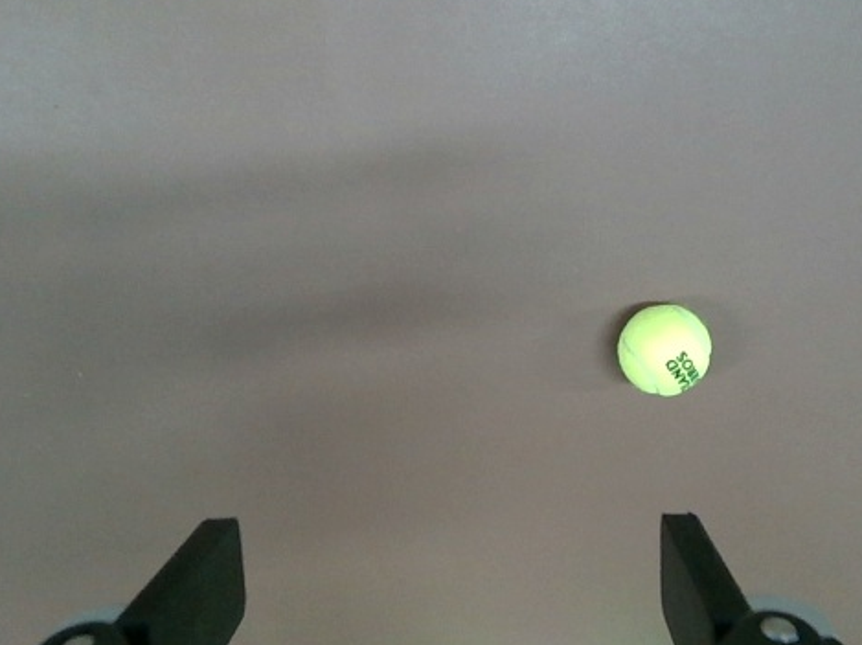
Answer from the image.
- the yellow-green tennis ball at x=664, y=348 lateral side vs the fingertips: Right
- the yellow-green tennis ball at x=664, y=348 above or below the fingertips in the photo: Above
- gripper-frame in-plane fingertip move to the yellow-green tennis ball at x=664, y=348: Right by 0.133 meters, down by 0.038 meters
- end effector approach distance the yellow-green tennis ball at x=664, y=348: 0.347 meters
